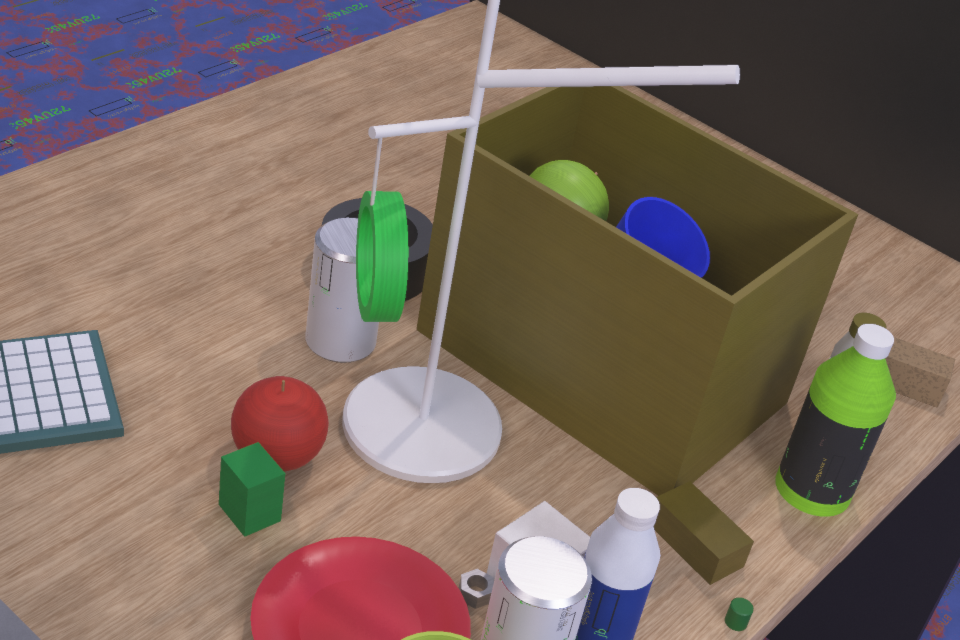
If you measured from the camera, would the point at 269,453 or the box at 919,372 be closer?
A) the point at 269,453 B) the box at 919,372
A
Which of these two is further from the camera: the bottle at 621,568, the can at 337,297?
A) the bottle B) the can
B
What's the z-distance of the block at 701,533 from the camera?
A) 45 cm B) 73 cm C) 118 cm D) 28 cm
C
distance camera the point at 439,39
A) 118 cm B) 75 cm C) 185 cm D) 290 cm
C
Is the point at 105,108 farther from the camera than the point at 516,391, or is it the other way around?
A) the point at 516,391 B) the point at 105,108
B
Report the depth value at the point at 805,385.
A) 140 cm B) 72 cm
A
I'm trying to figure out if the point at 373,186 or the point at 45,76 is closer to the camera. Which?
A) the point at 45,76 B) the point at 373,186
B
